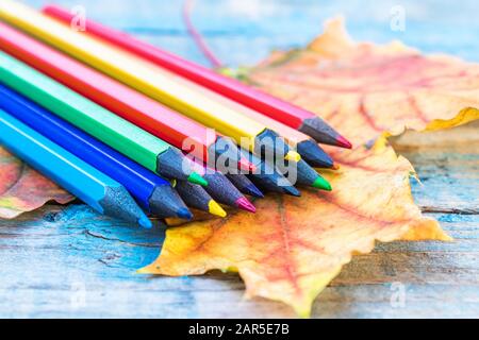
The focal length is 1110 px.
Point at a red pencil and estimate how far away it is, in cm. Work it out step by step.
Pixel: (215, 82)
Edges: (45, 7), (349, 143)
Apparent size = √((349 − 45)² + (143 − 7)²) = 333 px
Real size ≈ 13.0 cm
Distance = focal length × real size / apparent size = 1110 × 13.0 / 333 = 43.3 cm
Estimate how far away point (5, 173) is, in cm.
40.3
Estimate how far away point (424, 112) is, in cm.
43.1
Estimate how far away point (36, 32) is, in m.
0.468
